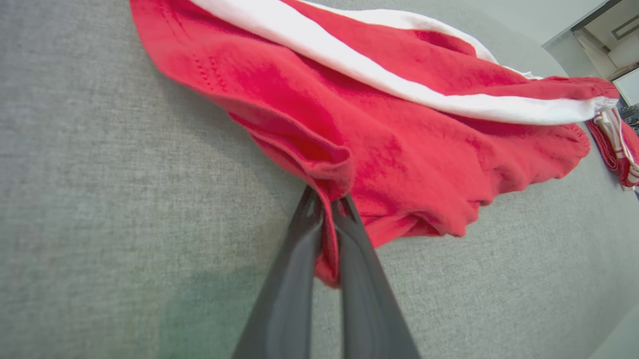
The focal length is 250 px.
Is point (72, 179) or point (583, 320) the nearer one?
point (72, 179)

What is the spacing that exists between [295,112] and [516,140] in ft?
0.579

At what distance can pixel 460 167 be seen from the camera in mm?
137

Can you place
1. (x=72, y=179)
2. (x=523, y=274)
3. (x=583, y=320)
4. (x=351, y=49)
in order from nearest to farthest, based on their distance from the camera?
(x=72, y=179), (x=351, y=49), (x=523, y=274), (x=583, y=320)

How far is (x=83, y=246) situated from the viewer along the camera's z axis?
0.078m

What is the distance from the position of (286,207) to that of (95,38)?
0.111 meters

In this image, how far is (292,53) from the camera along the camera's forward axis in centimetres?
12.0

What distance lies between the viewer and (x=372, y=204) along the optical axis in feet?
0.370

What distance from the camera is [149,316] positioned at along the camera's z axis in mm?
80

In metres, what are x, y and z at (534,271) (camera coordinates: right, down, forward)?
(0.160, 0.074, 0.174)

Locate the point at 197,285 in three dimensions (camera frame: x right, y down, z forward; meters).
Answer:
(-0.045, 0.042, 0.088)

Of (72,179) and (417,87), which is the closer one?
(72,179)

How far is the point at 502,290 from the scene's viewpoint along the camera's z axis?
0.504 feet

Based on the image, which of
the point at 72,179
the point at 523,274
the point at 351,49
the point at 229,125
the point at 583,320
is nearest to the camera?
the point at 72,179

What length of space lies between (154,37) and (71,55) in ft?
0.109

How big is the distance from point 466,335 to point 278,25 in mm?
194

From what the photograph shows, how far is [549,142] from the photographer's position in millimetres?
194

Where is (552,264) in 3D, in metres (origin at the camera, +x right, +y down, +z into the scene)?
(0.188, 0.074, 0.187)

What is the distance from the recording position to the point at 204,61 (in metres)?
0.099

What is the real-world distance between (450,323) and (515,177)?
101 millimetres

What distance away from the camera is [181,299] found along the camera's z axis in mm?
85

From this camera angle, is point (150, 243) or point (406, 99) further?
point (406, 99)

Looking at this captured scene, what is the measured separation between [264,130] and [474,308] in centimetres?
15.5
